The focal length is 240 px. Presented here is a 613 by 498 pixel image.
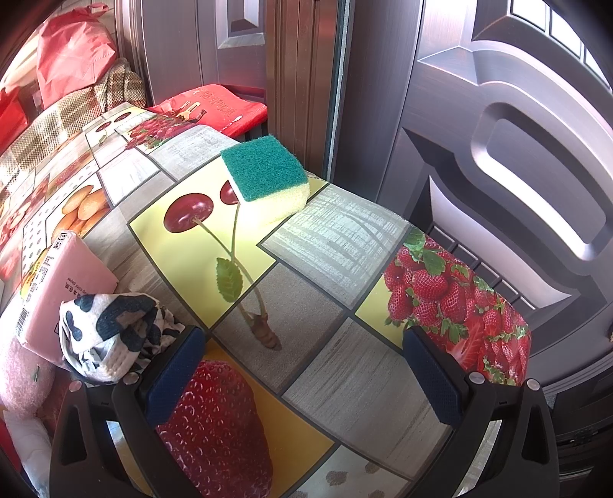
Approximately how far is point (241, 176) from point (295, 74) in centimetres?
21.8

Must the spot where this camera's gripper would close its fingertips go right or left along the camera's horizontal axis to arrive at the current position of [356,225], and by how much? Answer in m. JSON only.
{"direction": "right", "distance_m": 0.032}

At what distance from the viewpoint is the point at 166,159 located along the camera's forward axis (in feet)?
0.630

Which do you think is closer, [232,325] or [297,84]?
[232,325]

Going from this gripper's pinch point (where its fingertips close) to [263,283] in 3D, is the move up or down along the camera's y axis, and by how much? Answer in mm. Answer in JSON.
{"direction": "up", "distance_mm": 24}

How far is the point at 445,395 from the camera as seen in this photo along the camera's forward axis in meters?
0.061

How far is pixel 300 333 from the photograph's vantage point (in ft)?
0.366

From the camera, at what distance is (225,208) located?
0.514 feet

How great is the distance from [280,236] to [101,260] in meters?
0.143

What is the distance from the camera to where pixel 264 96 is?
457mm

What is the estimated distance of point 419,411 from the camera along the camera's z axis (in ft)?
0.287

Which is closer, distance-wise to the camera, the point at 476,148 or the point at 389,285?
the point at 389,285

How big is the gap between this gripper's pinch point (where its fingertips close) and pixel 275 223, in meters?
0.065

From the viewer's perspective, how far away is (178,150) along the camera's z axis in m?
0.198

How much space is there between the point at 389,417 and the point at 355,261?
0.282 feet

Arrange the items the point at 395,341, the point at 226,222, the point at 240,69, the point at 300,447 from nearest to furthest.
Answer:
the point at 300,447 < the point at 395,341 < the point at 226,222 < the point at 240,69

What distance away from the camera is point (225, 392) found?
9.6 cm

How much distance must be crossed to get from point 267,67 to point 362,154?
22.7cm

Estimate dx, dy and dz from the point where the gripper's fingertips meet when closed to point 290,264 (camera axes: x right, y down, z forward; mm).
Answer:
(-8, -34, 2)

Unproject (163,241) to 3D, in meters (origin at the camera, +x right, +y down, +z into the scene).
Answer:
(-0.096, -0.013, 0.141)

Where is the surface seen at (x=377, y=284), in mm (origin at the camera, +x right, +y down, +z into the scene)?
(40, 13, 124)

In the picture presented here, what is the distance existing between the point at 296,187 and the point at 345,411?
0.121 meters

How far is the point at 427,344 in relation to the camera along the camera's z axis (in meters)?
0.084

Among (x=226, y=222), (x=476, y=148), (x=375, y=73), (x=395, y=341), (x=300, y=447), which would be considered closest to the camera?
(x=300, y=447)

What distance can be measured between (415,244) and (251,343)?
0.112 metres

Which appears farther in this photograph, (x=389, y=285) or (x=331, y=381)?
(x=389, y=285)

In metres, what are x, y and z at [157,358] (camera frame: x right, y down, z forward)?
(-0.057, 0.039, 0.074)
